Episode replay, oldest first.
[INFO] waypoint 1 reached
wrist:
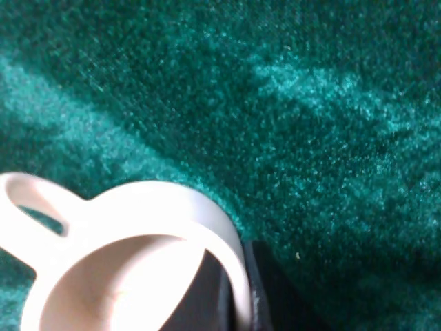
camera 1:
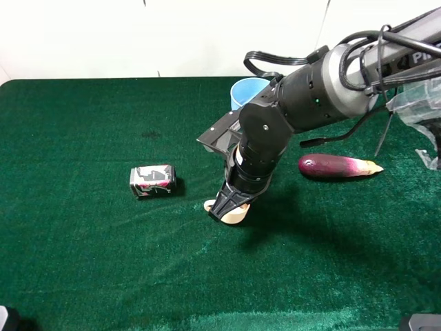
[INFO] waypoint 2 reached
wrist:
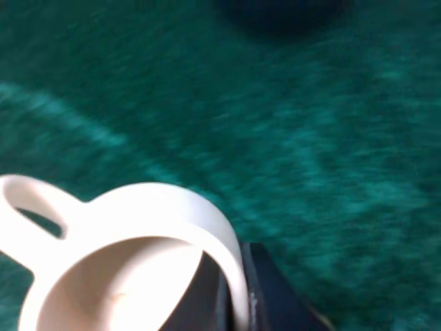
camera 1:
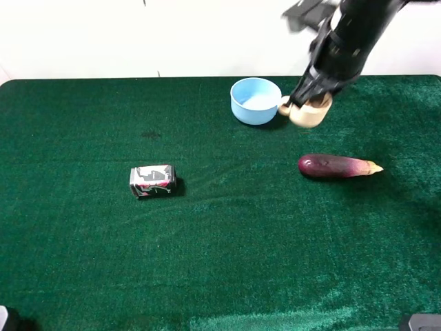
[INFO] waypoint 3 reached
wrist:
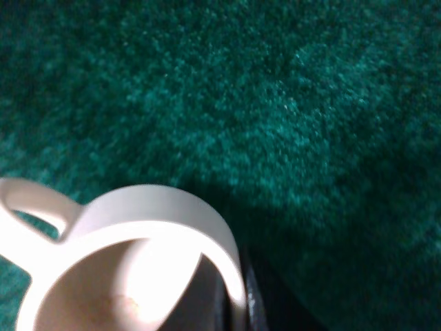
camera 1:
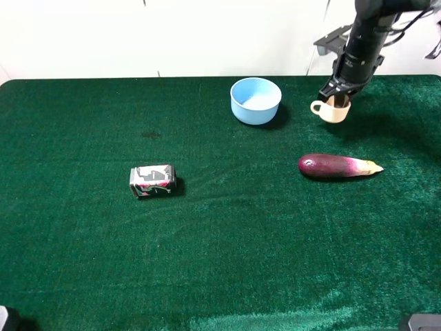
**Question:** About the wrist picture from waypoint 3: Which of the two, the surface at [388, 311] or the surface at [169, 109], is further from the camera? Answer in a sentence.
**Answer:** Seen from the camera, of the surface at [388, 311] and the surface at [169, 109] the further one is the surface at [169, 109].

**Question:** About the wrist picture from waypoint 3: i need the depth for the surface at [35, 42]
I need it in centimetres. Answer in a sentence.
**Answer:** The surface at [35, 42] appears at a camera distance of 13.6cm.

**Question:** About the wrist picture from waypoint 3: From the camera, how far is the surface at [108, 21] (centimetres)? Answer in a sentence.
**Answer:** The distance between the lens and the surface at [108, 21] is 13.5cm.

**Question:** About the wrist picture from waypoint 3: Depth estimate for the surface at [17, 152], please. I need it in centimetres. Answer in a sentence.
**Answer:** Measured from the camera, the surface at [17, 152] is 14.6cm away.

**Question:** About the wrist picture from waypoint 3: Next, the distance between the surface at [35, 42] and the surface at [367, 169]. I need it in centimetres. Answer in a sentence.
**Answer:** The distance separating the surface at [35, 42] and the surface at [367, 169] is roughly 12.7cm.

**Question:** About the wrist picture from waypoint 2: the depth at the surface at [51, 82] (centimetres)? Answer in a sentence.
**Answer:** The surface at [51, 82] lies at roughly 24.1cm from the camera.

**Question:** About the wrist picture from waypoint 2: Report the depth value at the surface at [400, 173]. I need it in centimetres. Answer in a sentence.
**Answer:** The surface at [400, 173] is at a depth of 29.8cm.

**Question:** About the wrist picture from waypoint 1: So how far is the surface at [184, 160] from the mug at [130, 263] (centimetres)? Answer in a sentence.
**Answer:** The surface at [184, 160] and the mug at [130, 263] sit about 3.2cm from each other.

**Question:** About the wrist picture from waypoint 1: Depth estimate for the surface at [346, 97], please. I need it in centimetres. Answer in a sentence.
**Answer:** From where the picture was taken, the surface at [346, 97] is about 11.7cm away.

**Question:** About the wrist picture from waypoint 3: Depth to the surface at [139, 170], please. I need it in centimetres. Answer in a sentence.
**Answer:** From the lens, the surface at [139, 170] is about 15.4cm away.

